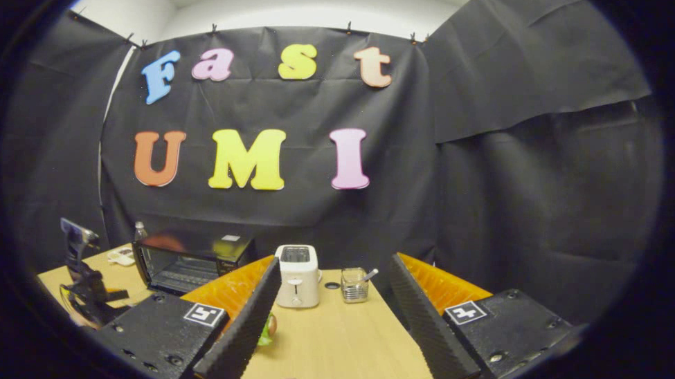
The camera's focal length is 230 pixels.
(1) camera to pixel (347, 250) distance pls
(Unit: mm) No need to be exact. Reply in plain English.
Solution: Relative to the camera, pixel (347, 250) sits at a depth of 1042 mm.
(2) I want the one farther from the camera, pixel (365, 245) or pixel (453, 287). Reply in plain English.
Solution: When pixel (365, 245) and pixel (453, 287) are compared by camera distance, the farther is pixel (365, 245).
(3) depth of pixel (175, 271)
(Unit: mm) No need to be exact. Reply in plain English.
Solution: The range from the camera to pixel (175, 271) is 542 mm.
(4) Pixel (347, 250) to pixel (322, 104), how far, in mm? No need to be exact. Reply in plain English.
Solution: Straight-line distance, pixel (347, 250) to pixel (322, 104): 811 mm.
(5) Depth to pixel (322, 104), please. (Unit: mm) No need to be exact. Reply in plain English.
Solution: As far as I can tell, pixel (322, 104) is 1003 mm from the camera.
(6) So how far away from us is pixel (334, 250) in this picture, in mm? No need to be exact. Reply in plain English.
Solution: Looking through the camera, pixel (334, 250) is about 1034 mm away.
